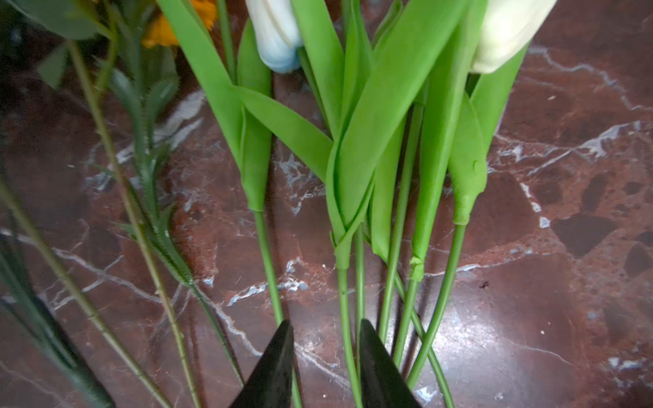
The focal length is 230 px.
Query: If the robot picked up the white tulip near 513,20, would it need to carry it left or right to reach the orange bloom near 160,36?
Result: left
Query: Imagine the robot picked up the white tulip near 513,20 and placed it at the orange bloom near 160,36. Would it have moved the object closer to the camera or farther from the camera?
Result: farther
